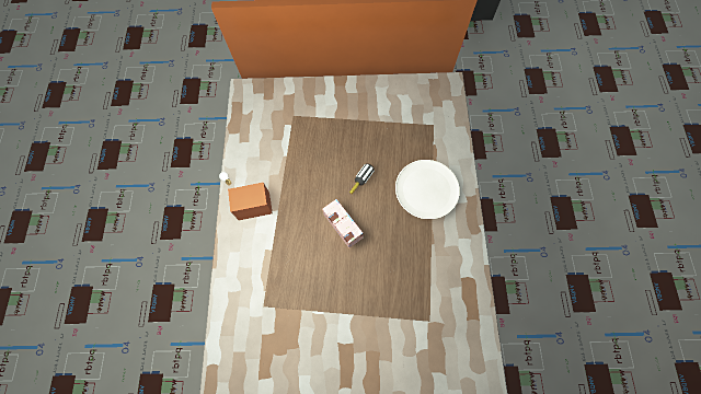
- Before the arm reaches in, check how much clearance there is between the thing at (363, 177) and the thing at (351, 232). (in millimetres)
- 40mm
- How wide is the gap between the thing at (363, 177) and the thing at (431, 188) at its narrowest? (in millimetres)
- 57mm
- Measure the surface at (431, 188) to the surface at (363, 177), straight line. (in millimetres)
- 162mm
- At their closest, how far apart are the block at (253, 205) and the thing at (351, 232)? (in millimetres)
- 120mm
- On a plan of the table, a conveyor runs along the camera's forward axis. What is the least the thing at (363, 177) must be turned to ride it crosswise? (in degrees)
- 55°
